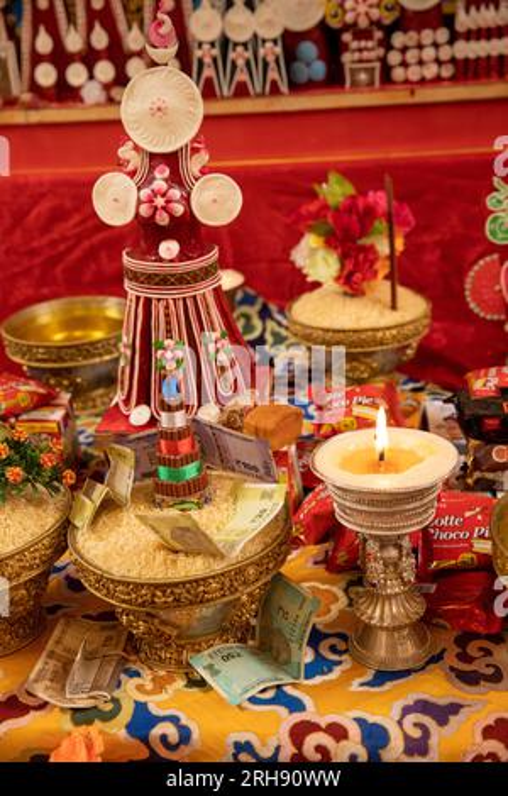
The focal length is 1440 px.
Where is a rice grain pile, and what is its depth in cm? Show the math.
Location: (148, 547)
Endpoints: (78, 547), (276, 524)
Size in pixels = √((276 - 78)² + (547 - 524)²) = 199 px
True size ≈ 17.0 cm
Distance from the camera = focal length × true size / size in pixels = 1440 × 17.0 / 199 = 123.0 cm
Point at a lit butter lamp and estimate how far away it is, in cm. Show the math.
Location: (383, 527)
Endpoints: (383, 412), (393, 669)
Size in pixels = √((393 - 383)² + (669 - 412)²) = 257 px
True size ≈ 21.5 cm
Distance from the camera = focal length × true size / size in pixels = 1440 × 21.5 / 257 = 120.5 cm
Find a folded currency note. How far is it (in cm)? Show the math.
Location: (231, 534)
Endpoints: (161, 539), (283, 503)
Size in pixels = √((283 - 161)² + (539 - 503)²) = 127 px
True size ≈ 10.7 cm
Distance from the camera = focal length × true size / size in pixels = 1440 × 10.7 / 127 = 121.3 cm
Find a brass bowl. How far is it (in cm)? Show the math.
Location: (188, 602)
Endpoints: (117, 615), (280, 568)
Size in pixels = √((280 - 117)² + (615 - 568)²) = 170 px
True size ≈ 14.2 cm
Distance from the camera = focal length × true size / size in pixels = 1440 × 14.2 / 170 = 120.3 cm
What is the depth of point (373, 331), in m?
1.612
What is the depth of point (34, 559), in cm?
123.7
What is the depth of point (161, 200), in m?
1.434
